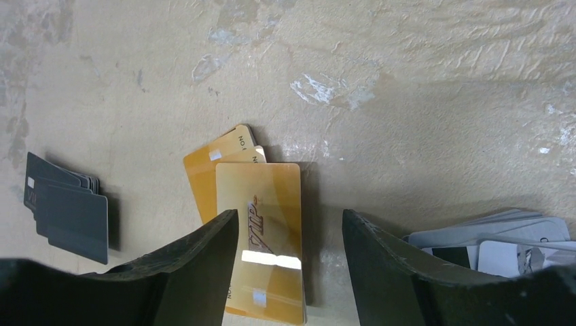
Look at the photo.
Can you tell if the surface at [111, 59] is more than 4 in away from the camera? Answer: yep
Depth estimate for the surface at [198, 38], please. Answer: Its depth is about 19.0 cm.
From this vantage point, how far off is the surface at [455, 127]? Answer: I'd say 12.9 cm.
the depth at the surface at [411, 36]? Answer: The depth is 13.5 cm.
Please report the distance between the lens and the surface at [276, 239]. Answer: It's 15.5 cm away.
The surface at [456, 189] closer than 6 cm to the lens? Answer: nope
